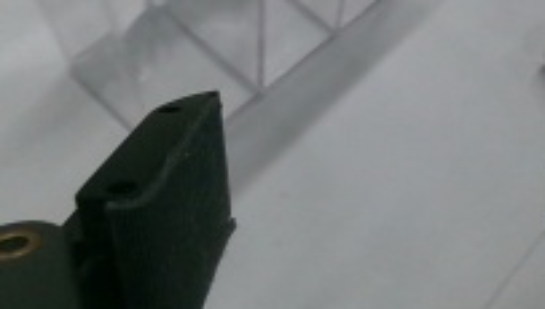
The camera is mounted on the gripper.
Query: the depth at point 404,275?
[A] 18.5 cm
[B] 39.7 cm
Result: [A] 18.5 cm
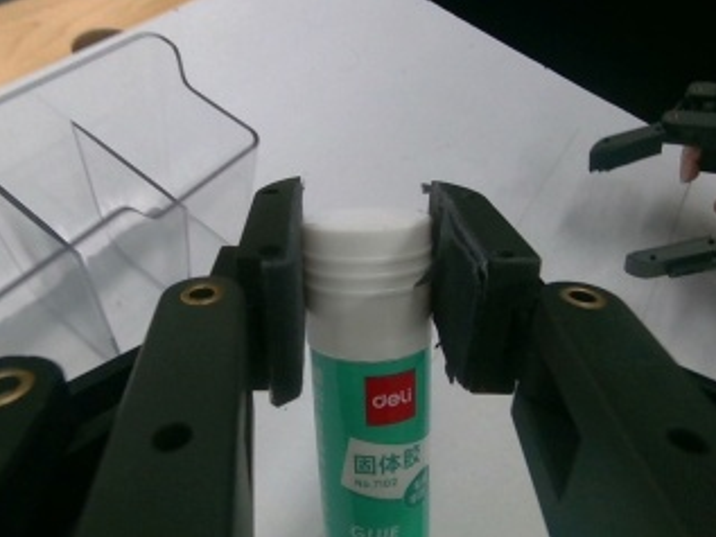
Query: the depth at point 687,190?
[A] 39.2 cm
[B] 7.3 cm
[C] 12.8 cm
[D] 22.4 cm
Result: [A] 39.2 cm
